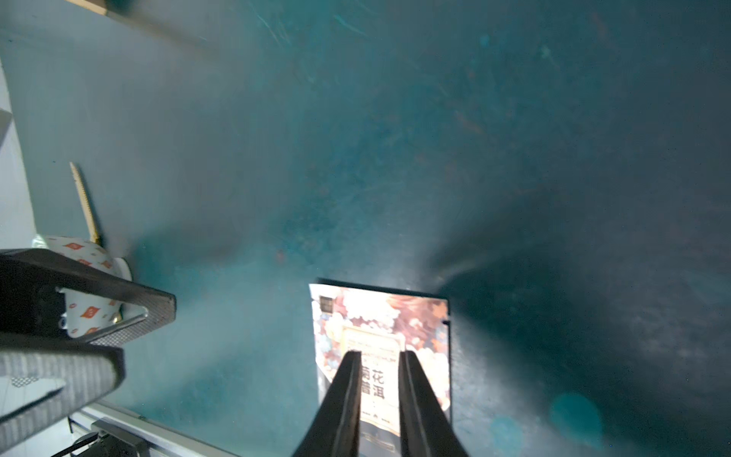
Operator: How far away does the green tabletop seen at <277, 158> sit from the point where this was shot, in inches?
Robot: 6.2 inches.
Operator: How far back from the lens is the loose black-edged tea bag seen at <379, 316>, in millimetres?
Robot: 129 millimetres.
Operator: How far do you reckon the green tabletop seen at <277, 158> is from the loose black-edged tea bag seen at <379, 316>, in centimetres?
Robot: 10.6 centimetres.
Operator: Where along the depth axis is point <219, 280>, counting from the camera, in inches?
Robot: 7.8 inches.
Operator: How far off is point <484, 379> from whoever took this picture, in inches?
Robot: 4.3 inches.
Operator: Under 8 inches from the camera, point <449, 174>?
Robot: Yep.
